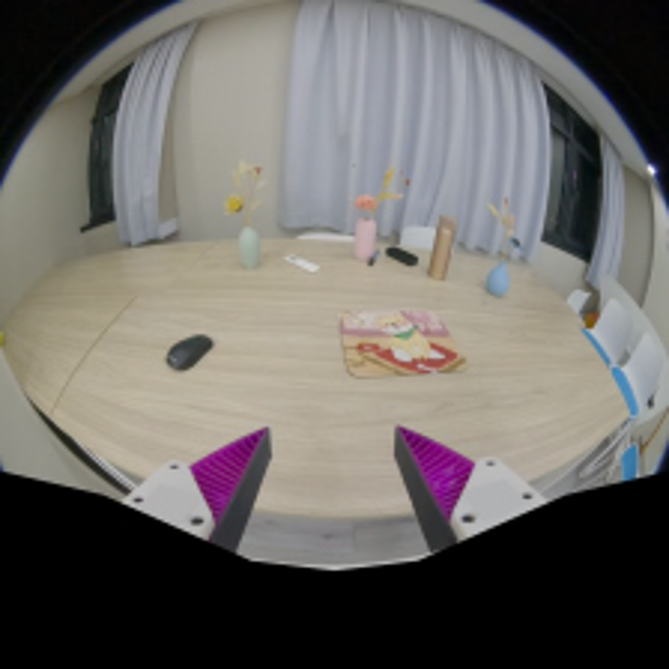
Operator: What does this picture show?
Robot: A wooden table in a curtained room holds a computer mouse, a mouse pad with a cartoon animal, a few vases and some other small items, with a two-fingered gripper in front.
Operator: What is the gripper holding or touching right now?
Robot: Nothing; it's open and empty.
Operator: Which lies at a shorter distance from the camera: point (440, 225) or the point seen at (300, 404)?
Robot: point seen at (300, 404)
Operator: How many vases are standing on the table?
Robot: There are three vases on the table.
